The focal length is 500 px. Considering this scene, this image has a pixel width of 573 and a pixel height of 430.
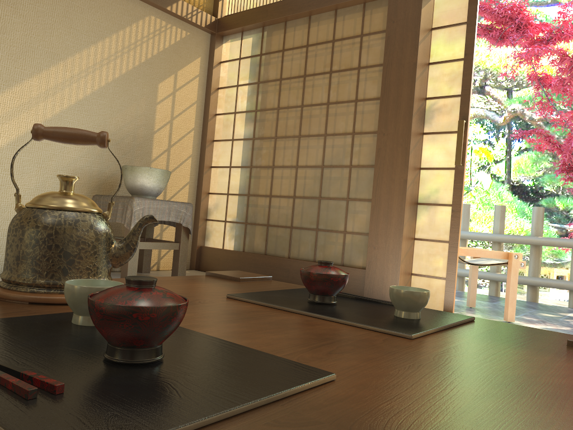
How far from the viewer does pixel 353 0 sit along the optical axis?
148 inches

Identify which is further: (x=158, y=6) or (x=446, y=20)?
(x=158, y=6)

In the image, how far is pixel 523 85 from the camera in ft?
28.6

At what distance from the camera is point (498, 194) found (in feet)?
28.8

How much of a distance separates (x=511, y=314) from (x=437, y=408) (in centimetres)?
376

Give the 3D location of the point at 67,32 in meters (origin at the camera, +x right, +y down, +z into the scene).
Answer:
(-1.60, -1.33, 3.62)

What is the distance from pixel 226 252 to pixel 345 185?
1.31 metres

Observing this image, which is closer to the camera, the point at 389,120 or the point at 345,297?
the point at 345,297

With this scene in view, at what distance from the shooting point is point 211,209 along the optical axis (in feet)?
15.3

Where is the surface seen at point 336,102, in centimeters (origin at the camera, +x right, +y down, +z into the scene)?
(39, -87, 386)

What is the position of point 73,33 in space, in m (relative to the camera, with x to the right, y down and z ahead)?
(-1.57, -1.34, 3.65)

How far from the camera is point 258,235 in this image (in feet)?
14.0

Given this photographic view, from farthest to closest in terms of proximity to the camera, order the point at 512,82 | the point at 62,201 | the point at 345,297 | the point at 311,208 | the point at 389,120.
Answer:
the point at 512,82 > the point at 311,208 > the point at 389,120 > the point at 345,297 > the point at 62,201

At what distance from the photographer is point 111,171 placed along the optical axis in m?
3.96

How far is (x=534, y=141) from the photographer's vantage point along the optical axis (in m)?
6.59

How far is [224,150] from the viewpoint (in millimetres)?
4614

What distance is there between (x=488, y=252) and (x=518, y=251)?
5.35 metres

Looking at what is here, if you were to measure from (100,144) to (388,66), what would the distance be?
2977 mm

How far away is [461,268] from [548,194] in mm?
3672

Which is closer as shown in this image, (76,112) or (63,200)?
(63,200)

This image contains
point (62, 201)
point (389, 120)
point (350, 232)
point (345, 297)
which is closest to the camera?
point (62, 201)

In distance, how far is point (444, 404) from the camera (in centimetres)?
47

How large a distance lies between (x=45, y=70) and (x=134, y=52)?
79cm
